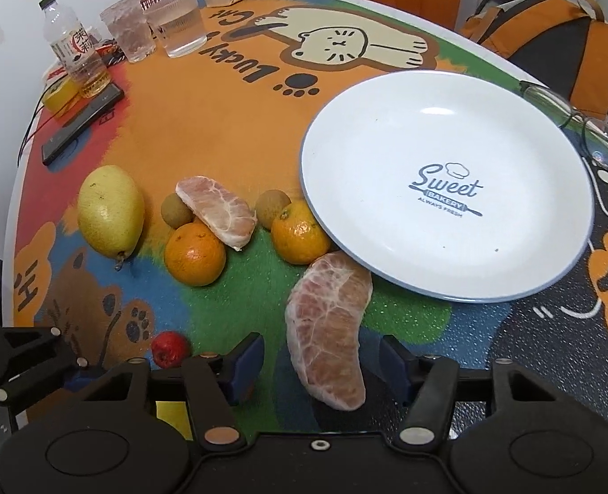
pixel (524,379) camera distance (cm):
7.2
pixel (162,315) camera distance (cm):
21.9
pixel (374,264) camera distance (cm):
16.6
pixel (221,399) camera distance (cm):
6.8
